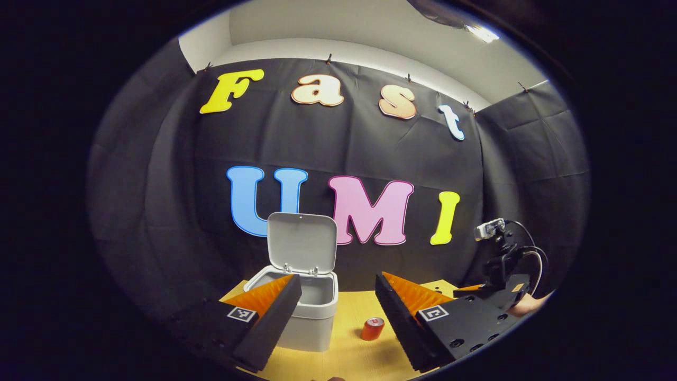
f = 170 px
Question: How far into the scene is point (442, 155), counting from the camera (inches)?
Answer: About 27.1 inches

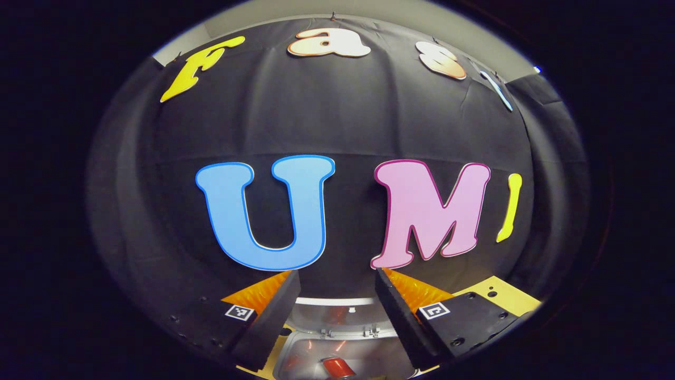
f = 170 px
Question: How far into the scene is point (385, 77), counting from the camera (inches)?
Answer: About 12.2 inches

